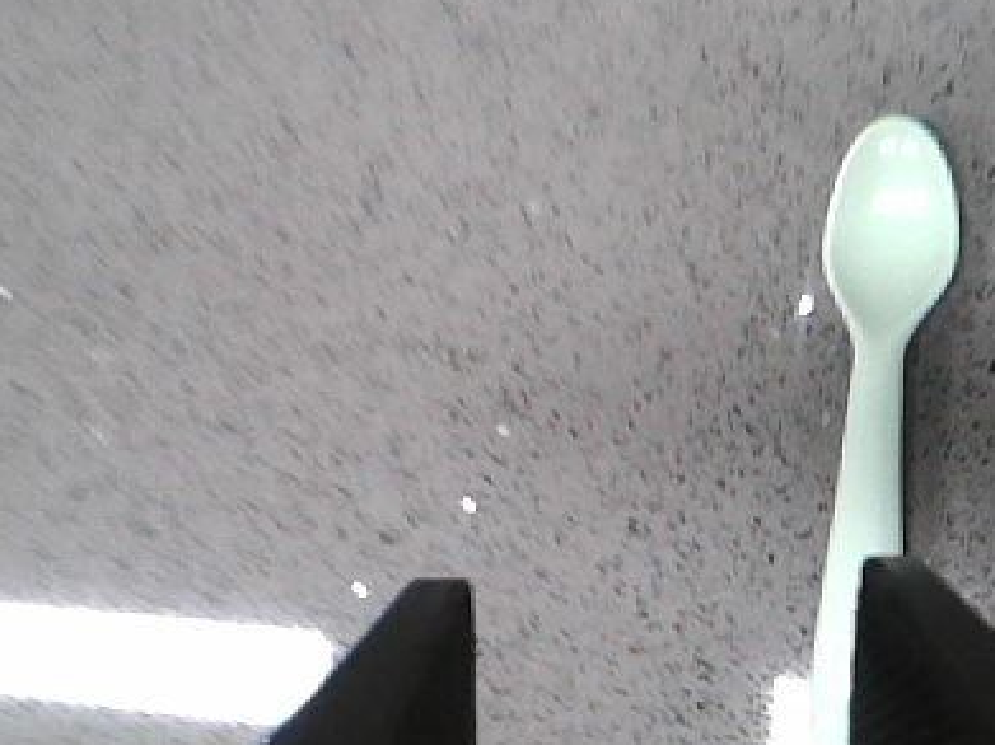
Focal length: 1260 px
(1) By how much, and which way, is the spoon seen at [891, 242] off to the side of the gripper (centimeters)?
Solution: 6.2 cm to the right
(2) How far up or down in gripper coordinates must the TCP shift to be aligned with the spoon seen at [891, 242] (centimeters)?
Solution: 2.2 cm down
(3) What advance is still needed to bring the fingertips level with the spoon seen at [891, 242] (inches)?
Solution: about 7.7 in
